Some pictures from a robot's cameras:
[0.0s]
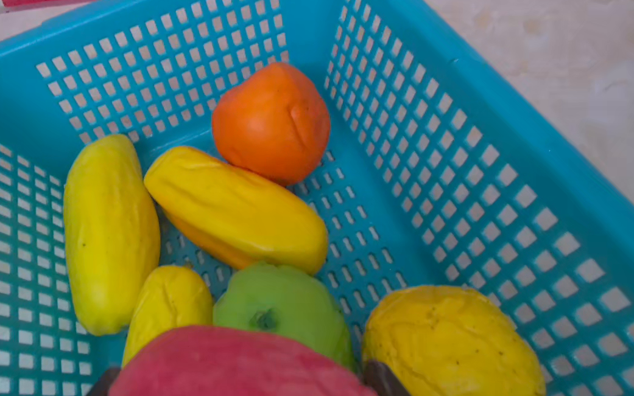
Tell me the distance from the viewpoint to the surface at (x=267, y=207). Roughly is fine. ~221 millimetres
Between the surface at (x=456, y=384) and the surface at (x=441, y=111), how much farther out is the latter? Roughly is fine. ~41 millimetres
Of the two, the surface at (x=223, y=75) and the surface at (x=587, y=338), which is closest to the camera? the surface at (x=587, y=338)
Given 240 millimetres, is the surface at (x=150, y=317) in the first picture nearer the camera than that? yes
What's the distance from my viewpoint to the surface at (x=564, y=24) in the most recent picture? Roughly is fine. ~374 millimetres
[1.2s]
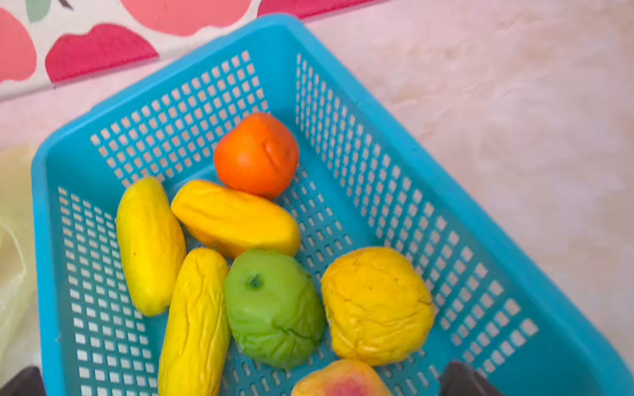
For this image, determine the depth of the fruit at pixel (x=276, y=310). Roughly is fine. ~268 millimetres
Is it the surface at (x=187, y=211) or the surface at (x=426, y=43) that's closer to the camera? the surface at (x=187, y=211)
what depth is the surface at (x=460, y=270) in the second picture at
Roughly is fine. ~280 millimetres
